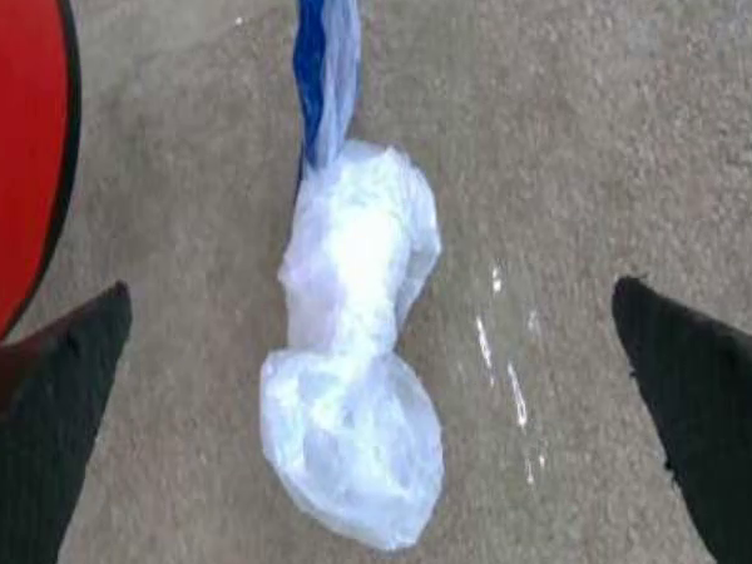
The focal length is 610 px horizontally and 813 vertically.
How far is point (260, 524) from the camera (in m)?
0.28
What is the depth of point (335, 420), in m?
0.22
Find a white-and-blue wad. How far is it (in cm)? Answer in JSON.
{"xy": [351, 359], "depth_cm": 22.4}
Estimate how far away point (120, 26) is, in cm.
36.0
